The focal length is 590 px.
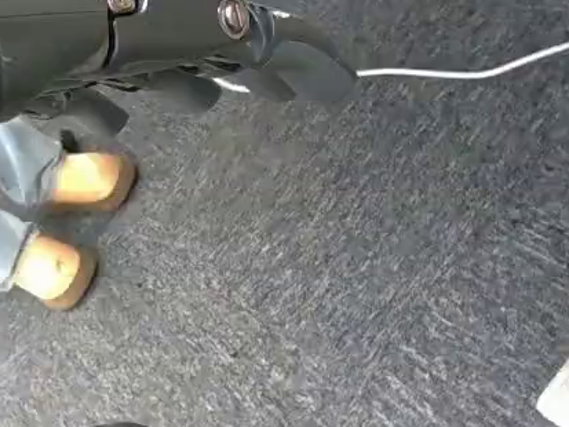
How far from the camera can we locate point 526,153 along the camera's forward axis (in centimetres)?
66.6

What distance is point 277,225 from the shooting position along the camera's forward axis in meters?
0.767

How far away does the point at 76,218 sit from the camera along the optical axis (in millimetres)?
970

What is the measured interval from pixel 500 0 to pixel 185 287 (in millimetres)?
536

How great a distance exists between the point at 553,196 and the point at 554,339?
0.485 ft

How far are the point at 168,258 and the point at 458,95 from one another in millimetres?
424

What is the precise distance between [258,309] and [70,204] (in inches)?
17.52

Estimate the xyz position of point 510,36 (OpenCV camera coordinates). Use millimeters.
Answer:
(261, -208, 757)

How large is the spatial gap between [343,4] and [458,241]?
45.8cm

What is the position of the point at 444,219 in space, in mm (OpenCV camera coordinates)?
(166, 8, 668)

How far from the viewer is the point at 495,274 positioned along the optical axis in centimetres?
61.3

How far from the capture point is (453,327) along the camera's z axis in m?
0.602

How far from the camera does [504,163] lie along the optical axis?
0.672 metres

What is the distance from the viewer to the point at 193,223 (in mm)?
835

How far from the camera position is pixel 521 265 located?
23.89 inches

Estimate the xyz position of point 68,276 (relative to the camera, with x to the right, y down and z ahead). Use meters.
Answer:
(-0.328, 0.095, 0.853)

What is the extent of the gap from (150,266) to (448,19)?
51.5 centimetres

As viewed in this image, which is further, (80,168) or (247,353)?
(80,168)

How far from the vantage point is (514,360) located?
564mm
